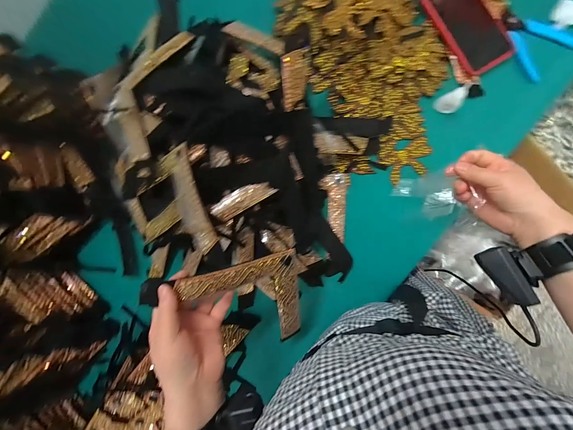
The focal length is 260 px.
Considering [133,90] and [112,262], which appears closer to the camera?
[133,90]

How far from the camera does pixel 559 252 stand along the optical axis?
0.26 m

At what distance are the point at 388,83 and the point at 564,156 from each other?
49.6 cm

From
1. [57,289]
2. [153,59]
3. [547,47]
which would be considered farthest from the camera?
[57,289]

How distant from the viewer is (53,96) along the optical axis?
1.544 ft

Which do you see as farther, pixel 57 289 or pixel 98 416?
pixel 57 289

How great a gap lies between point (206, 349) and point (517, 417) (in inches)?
10.06

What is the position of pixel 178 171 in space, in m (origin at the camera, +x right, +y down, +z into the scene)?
(-0.143, -0.058, 0.339)

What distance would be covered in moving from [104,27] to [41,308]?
1.808ft

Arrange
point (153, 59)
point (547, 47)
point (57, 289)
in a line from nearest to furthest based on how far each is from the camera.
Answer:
point (153, 59), point (547, 47), point (57, 289)

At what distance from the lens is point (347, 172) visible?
45.8 cm

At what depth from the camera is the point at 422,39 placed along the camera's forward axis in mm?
434

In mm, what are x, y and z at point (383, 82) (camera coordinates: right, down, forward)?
(167, -228, 441)

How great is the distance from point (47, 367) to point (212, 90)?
21.00 inches

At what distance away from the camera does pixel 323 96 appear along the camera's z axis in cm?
46.8

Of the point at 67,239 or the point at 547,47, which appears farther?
the point at 67,239

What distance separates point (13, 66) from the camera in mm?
393

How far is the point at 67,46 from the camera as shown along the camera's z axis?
0.46 m

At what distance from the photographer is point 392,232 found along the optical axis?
0.47 m

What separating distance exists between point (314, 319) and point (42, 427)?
20.27 inches

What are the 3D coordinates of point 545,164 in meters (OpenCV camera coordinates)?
(0.505, -0.097, 0.499)

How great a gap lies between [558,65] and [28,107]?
2.836 feet

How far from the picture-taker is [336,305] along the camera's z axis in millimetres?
465
